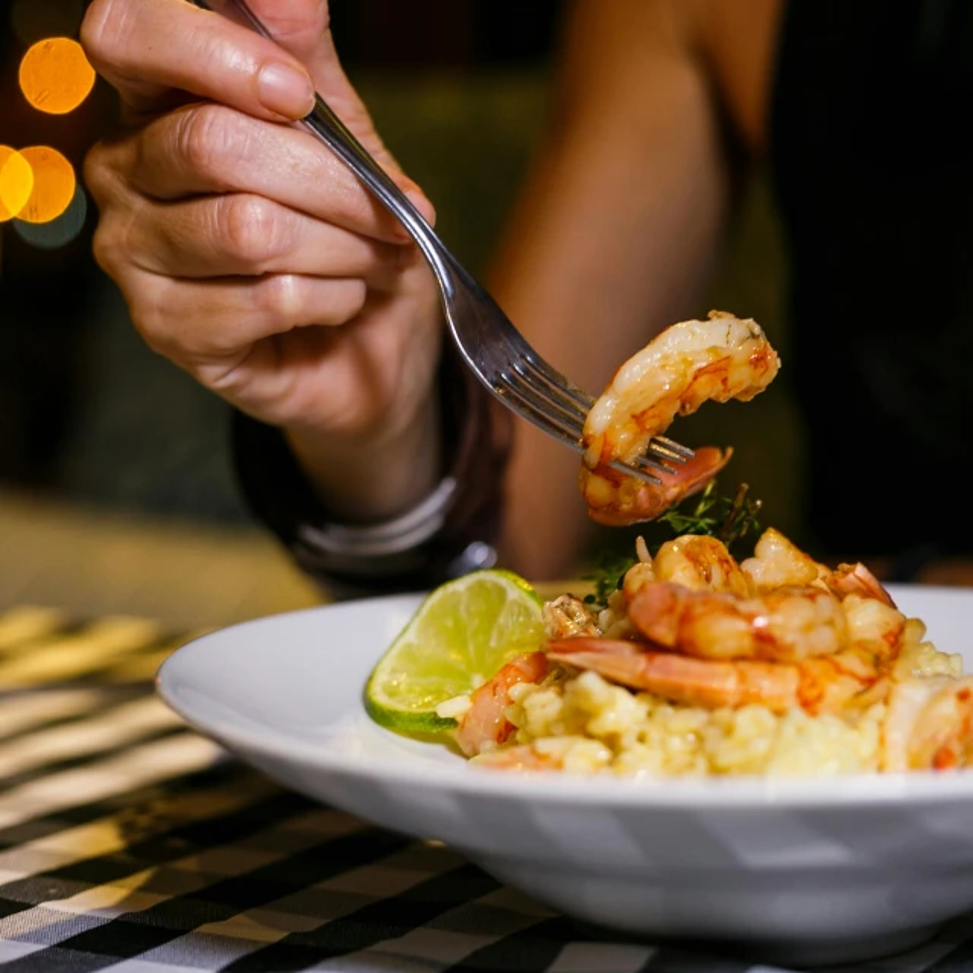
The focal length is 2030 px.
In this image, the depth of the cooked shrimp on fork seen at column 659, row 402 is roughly 48.4 cm.
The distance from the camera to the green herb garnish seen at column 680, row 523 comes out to 50.6 cm.
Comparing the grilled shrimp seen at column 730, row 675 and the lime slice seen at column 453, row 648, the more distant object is the lime slice.
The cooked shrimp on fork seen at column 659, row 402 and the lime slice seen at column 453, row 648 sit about 9.4 cm from each other.
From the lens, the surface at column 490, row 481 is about 71.3 cm away.
